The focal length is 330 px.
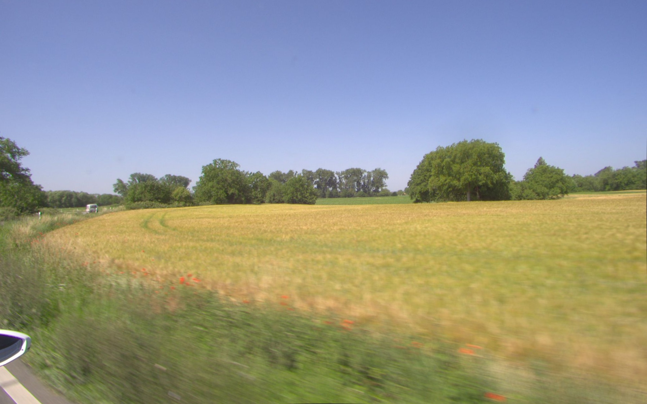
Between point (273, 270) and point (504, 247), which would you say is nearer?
point (273, 270)

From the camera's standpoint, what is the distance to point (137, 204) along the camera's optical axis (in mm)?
68660

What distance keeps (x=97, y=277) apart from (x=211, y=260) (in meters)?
4.85

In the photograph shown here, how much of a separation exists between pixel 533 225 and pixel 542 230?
2.71m

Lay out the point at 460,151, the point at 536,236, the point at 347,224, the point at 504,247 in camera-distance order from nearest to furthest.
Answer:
the point at 504,247 < the point at 536,236 < the point at 347,224 < the point at 460,151

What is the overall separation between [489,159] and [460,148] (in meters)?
7.00

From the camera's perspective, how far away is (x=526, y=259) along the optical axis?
32.2ft

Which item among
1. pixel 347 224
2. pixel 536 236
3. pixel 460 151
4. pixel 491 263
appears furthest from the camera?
pixel 460 151

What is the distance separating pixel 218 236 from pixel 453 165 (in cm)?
7189

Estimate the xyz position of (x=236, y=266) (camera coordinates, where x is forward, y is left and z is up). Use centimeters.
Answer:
(1000, 265, -168)

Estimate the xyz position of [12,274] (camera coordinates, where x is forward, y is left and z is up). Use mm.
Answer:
(4528, 4255, -868)

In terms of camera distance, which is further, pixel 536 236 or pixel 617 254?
pixel 536 236

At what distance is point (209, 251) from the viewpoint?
1251 cm

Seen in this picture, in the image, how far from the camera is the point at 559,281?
22.5 feet

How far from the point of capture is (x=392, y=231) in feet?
59.2

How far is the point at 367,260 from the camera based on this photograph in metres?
9.38

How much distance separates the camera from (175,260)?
11064 millimetres

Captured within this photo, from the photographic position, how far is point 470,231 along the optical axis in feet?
54.4

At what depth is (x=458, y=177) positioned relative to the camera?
77.6 metres

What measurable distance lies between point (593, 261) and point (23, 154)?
54923 mm

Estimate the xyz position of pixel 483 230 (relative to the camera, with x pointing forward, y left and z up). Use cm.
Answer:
(1702, -820, -111)

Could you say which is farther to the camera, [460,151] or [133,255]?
[460,151]

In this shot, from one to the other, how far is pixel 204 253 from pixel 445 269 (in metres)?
8.55
